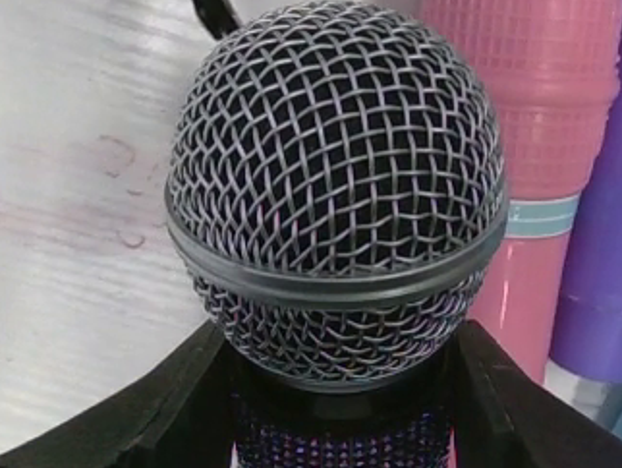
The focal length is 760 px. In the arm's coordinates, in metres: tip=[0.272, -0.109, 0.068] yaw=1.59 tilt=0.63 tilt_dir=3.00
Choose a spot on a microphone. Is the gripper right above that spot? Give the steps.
Microphone: pixel (335, 217)
Spot straight below the gripper: (349, 340)
Error right in the image ≈ -0.004 m
Error up in the image ≈ 0.034 m
Image right, in the arm's axes = (cos(yaw), sin(yaw)) = (cos(1.59), sin(1.59)) = (-0.019, 1.000)
Image up, in the arm's axes = (-sin(yaw), cos(yaw)) = (-1.000, -0.019)
Move = error right × image right + error up × image up = -0.004 × (-0.019, 1.000) + 0.034 × (-1.000, -0.019) = (-0.034, -0.005) m
Target = tip + move = (0.272, -0.109) + (-0.034, -0.005) = (0.238, -0.114) m
Length of the move = √((-0.034)² + (-0.005)²) = 0.034 m
Lined up (within 0.02 m)? 0.034 ≥ 0.02, so no
